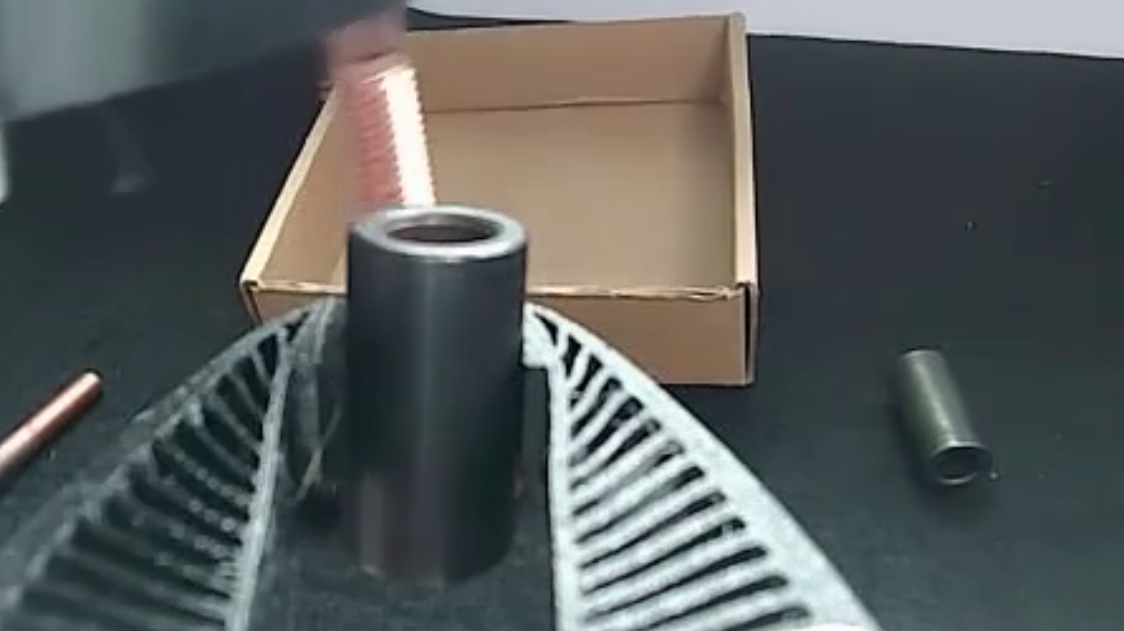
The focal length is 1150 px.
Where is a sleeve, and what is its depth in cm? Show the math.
Location: (430, 440)
Opposite edges: (421, 584), (443, 206)
Apparent size = √((443 − 421)² + (584 − 206)²) = 379 px
Real size ≈ 4.0 cm
Distance from the camera = focal length × real size / apparent size = 1150 × 4.0 / 379 = 12.1 cm
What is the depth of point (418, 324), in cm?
11.4
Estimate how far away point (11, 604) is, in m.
0.085
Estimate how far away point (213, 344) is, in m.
0.429
